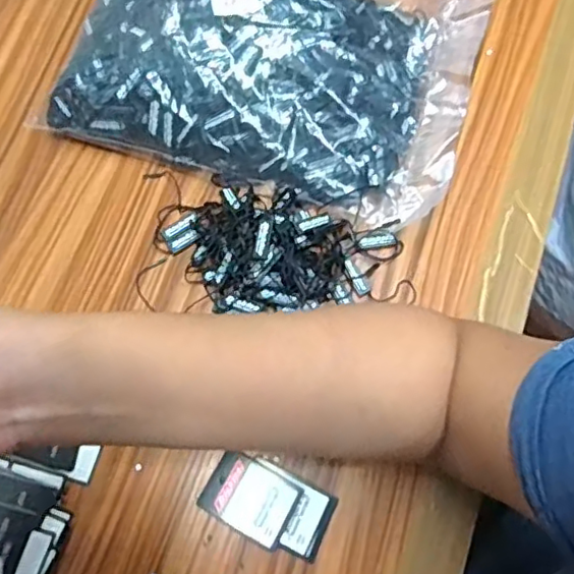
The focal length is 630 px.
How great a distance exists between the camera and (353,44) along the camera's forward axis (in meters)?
0.42

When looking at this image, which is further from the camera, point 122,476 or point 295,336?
point 122,476

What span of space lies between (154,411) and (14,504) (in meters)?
0.17

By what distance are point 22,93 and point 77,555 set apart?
32.5 centimetres

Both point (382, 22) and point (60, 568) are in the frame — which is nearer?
point (60, 568)

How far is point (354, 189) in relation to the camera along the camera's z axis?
0.42 m

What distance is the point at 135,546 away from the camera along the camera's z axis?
0.38 m

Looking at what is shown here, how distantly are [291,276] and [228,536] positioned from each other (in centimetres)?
16.0

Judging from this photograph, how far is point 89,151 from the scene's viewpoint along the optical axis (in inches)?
17.60

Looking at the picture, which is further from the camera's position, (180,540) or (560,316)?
(560,316)

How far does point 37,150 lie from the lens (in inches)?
17.74

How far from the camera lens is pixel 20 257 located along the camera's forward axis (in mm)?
428

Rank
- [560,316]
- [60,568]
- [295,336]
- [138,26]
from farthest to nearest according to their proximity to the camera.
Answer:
[560,316] > [138,26] > [60,568] > [295,336]

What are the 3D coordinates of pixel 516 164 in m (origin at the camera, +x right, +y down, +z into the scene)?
(0.161, -0.087, 0.439)

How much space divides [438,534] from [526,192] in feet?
0.76

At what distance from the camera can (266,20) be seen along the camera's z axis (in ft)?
1.34

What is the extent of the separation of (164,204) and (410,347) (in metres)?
0.22

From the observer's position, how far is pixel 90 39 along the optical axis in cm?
41.6

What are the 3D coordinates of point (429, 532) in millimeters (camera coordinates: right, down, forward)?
(84, 143, 379)

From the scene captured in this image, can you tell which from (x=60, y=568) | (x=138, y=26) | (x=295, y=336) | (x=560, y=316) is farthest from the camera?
(x=560, y=316)

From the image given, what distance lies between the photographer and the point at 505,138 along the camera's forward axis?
0.44 meters

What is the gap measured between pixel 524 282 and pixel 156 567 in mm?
289

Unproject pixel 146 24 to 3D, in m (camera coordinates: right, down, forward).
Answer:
(-0.095, -0.177, 0.411)
